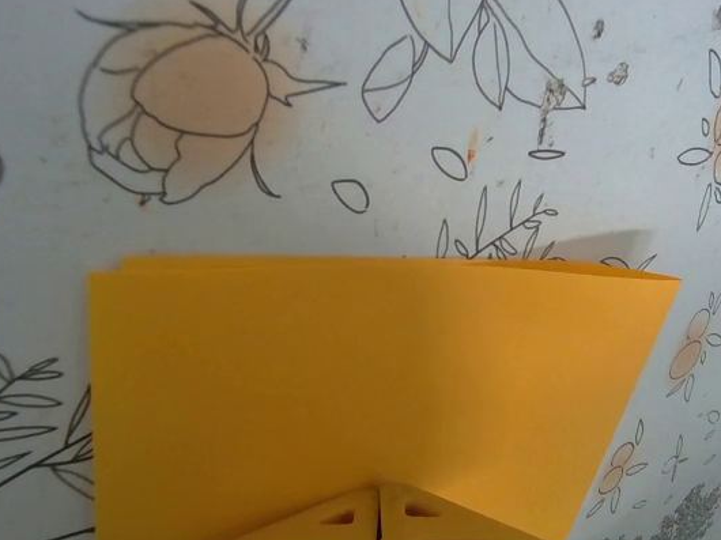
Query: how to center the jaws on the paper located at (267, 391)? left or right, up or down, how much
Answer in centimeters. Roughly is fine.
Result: left 1 centimeter, then up 3 centimeters
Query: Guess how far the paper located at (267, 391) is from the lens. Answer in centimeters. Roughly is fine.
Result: 7 centimeters
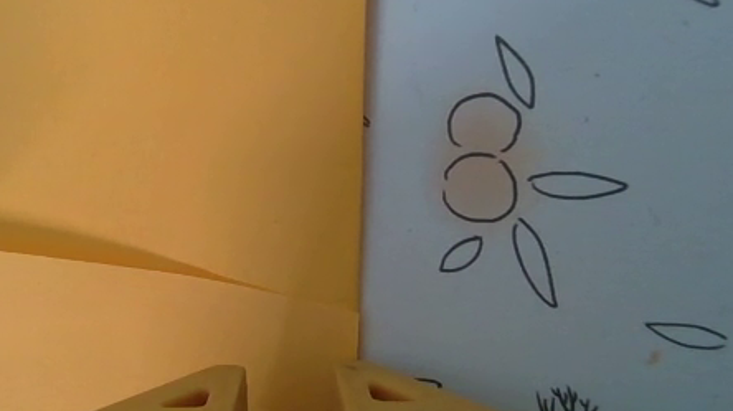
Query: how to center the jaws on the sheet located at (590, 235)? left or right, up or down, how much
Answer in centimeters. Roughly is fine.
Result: right 4 centimeters, then up 3 centimeters
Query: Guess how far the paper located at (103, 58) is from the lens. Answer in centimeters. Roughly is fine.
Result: 11 centimeters
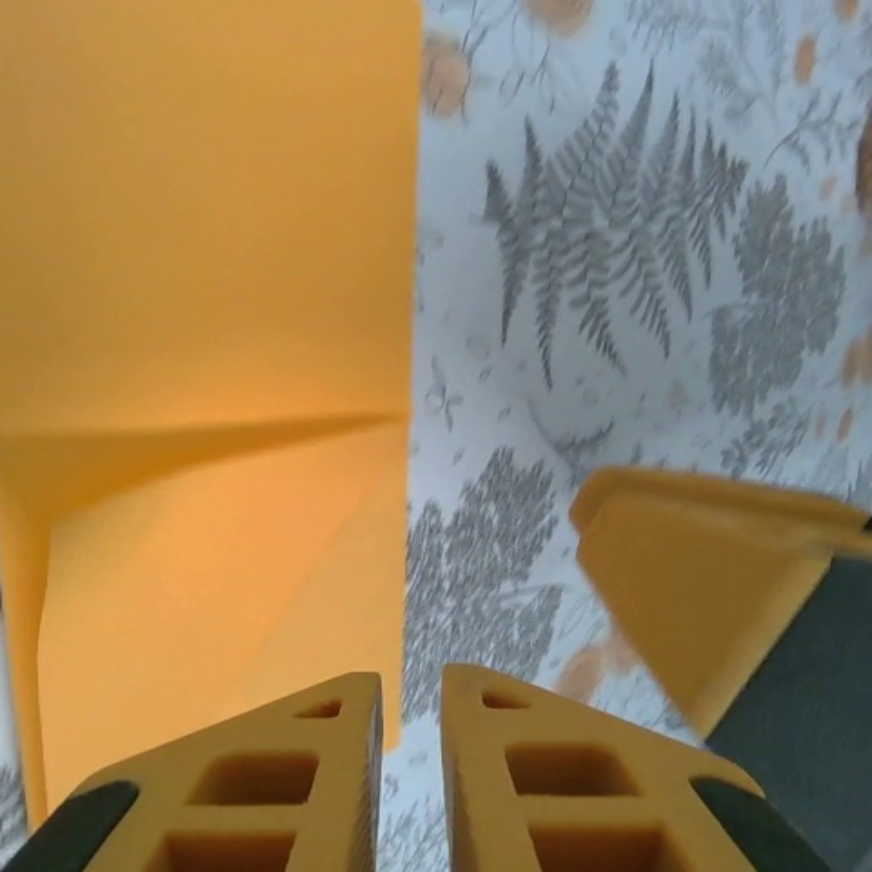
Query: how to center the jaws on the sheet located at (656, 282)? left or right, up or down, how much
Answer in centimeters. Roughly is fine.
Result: right 9 centimeters, then up 1 centimeter
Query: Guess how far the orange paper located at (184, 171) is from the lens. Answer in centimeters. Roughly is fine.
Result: 13 centimeters
